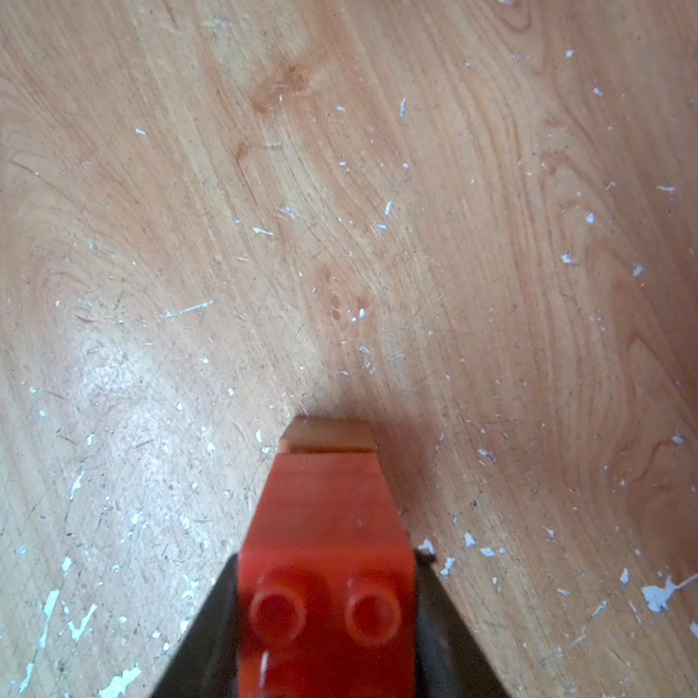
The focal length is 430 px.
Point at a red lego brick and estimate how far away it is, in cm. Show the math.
Position in the image: (328, 561)
Edges: (238, 572), (413, 572)
Size in the image = 413 - 238 = 175 px
Actual size: about 3.0 cm
Distance from the camera = focal length * actual size / size in the image = 430 * 3.0 / 175 = 7.4 cm
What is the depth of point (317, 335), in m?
0.19
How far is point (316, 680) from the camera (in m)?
0.07
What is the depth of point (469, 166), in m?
0.19
